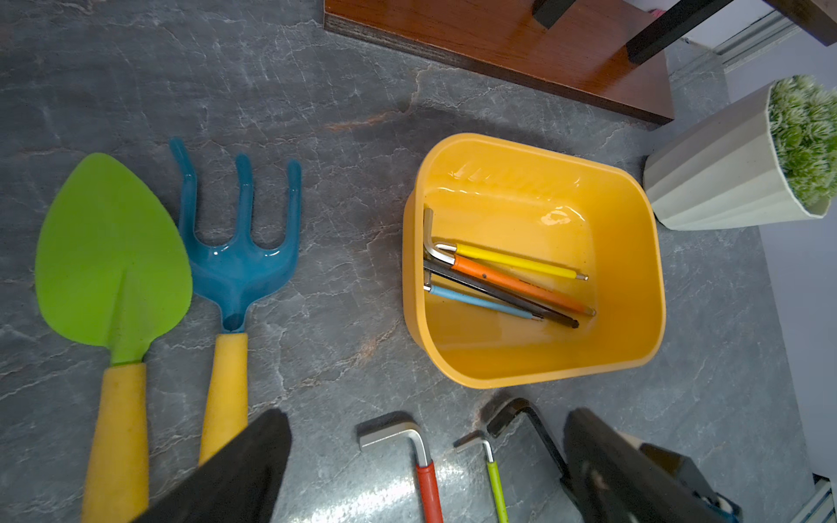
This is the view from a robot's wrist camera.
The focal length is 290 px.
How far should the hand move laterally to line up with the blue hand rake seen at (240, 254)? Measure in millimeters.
left by 121mm
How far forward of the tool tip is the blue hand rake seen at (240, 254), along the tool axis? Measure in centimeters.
about 11.4cm
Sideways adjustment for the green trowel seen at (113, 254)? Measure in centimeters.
left by 18.0cm
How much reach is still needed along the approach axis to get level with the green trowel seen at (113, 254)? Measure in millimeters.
about 92mm
